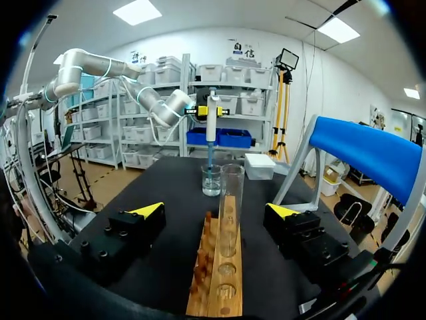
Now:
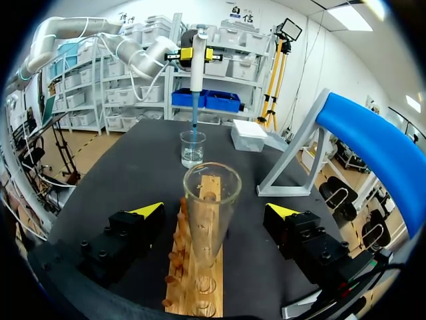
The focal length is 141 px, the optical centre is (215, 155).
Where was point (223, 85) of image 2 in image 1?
[234, 122]
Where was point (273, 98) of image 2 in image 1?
[282, 129]
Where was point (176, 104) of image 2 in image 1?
[191, 143]
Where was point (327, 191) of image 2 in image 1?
[342, 209]
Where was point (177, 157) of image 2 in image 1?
[198, 187]
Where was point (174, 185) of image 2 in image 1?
[196, 210]
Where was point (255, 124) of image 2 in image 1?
[265, 155]
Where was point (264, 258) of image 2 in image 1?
[278, 263]
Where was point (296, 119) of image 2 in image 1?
hidden
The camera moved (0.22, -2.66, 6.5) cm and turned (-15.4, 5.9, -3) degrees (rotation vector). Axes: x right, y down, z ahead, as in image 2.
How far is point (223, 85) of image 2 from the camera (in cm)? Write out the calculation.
Same point in image 1: (234, 122)
Lens distortion: too large to triangulate
Depth ≈ 200.7 cm
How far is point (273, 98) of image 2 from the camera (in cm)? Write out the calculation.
Same point in image 1: (282, 129)
Lens distortion: too large to triangulate
Depth ≈ 166.3 cm
